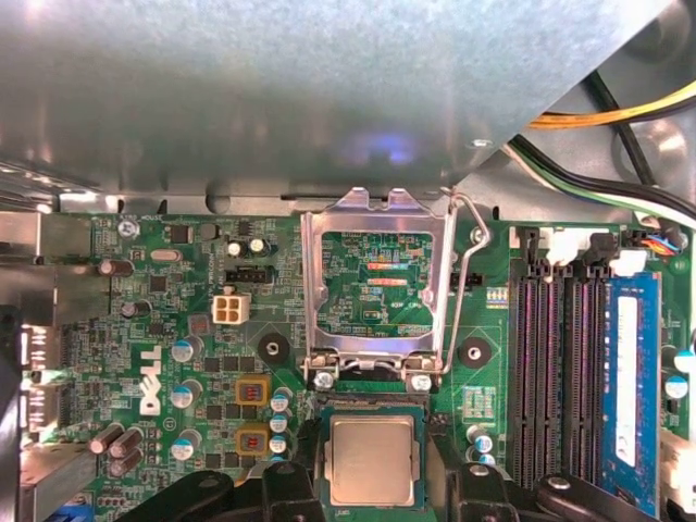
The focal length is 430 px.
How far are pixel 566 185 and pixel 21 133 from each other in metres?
0.162

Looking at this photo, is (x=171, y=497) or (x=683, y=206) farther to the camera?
(x=683, y=206)

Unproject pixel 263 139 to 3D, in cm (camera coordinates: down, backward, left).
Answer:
(-2.8, -9.4, 1.8)

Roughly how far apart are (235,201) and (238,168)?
5.1cm

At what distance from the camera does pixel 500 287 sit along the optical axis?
0.159 m

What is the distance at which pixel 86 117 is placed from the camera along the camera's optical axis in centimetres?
8.3

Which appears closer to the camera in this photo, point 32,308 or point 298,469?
point 298,469

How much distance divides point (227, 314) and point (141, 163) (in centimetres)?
5.7

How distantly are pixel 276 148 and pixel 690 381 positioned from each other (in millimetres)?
165

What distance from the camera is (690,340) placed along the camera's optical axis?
15.8 centimetres

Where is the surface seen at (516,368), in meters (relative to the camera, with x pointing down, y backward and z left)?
(0.037, -0.156, -0.062)

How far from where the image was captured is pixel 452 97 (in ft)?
0.221

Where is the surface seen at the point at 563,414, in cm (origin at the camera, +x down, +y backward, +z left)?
(5.4, -15.7, -8.0)

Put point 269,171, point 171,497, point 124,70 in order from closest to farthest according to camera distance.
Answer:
point 124,70
point 171,497
point 269,171

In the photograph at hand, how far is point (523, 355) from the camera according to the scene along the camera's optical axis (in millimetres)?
156

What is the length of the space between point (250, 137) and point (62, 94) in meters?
0.035

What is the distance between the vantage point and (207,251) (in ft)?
0.532

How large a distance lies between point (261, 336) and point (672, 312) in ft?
0.503

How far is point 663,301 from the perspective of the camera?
0.158 m

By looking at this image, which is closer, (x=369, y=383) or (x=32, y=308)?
(x=32, y=308)

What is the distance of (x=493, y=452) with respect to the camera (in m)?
0.159

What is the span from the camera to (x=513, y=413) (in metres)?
0.156

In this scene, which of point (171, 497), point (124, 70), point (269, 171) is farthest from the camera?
point (269, 171)
